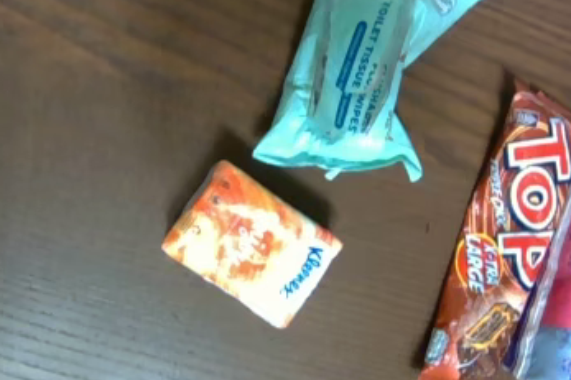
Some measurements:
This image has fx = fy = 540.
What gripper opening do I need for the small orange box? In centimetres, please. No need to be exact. 5
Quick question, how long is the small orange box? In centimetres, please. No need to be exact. 7
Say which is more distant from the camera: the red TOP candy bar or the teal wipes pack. red TOP candy bar
